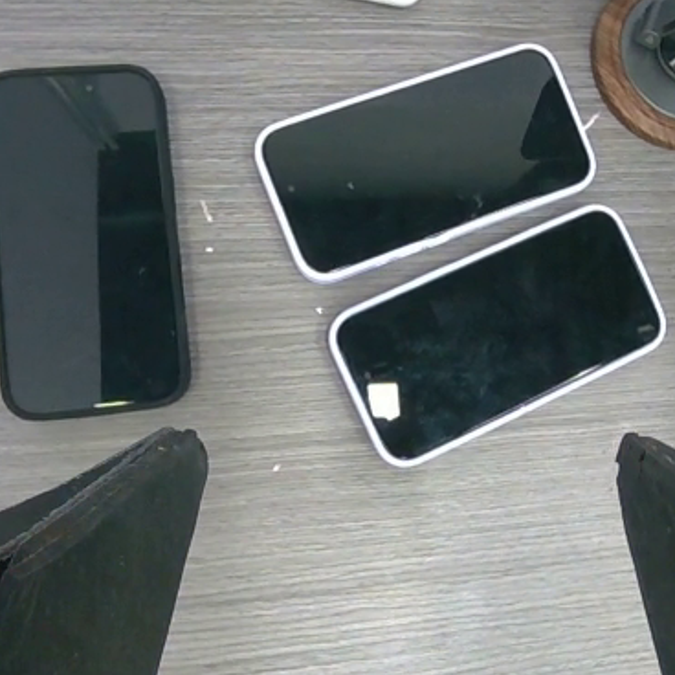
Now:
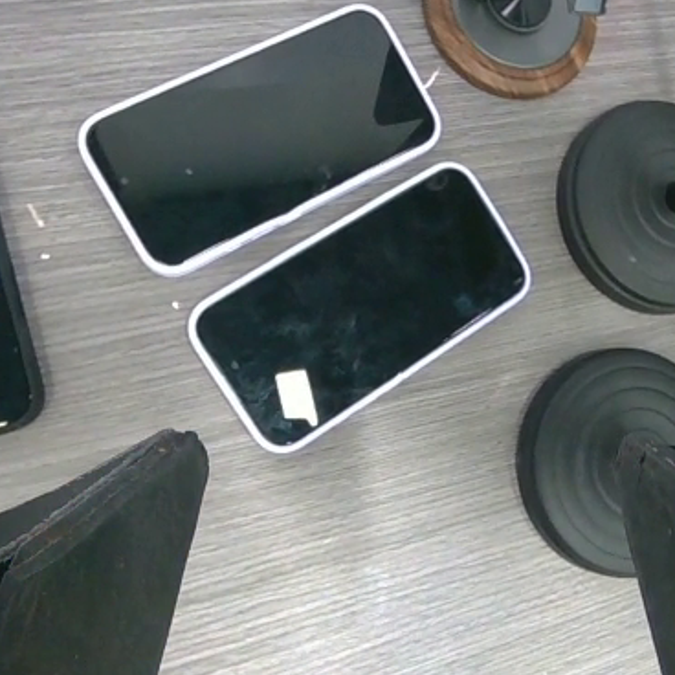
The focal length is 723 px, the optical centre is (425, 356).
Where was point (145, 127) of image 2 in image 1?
[317, 140]
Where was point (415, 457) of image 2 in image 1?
[526, 490]
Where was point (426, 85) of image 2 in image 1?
[585, 127]
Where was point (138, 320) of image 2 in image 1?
[283, 319]
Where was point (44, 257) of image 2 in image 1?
[209, 250]
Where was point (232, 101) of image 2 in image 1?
[399, 124]
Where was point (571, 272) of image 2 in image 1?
out of view
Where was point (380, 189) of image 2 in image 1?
[527, 224]
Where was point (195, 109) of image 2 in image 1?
[364, 128]
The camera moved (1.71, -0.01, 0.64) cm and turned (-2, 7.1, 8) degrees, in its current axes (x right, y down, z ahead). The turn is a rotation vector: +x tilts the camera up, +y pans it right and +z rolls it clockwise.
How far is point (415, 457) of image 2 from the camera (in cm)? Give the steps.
In image 1: (526, 490)
Lens distortion: small
Corrected for the turn = (526, 490) rotated by (2, -7.1, -8) degrees = (451, 454)
Disparity in x = 451 - 415 = 36 px
Pixels from centre = 451 - 425 = 26 px
Depth = (focal length * move right - pixels from centre * move ahead) / disparity = (723 * 1.71 - 26 * 0.64) / 36 = (1236.33 - 16.64) / 36 = 1219.69 / 36 = 33.9 cm
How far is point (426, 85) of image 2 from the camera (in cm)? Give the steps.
In image 1: (585, 127)
Lens distortion: small
Corrected for the turn = (585, 127) rotated by (2, -7.1, -8) degrees = (460, 89)
Disparity in x = 460 - 426 = 34 px
Pixels from centre = 460 - 425 = 35 px
Depth = (focal length * move right - pixels from centre * move ahead) / disparity = (723 * 1.71 - 35 * 0.64) / 34 = (1236.33 - 22.4) / 34 = 1213.93 / 34 = 35.7 cm
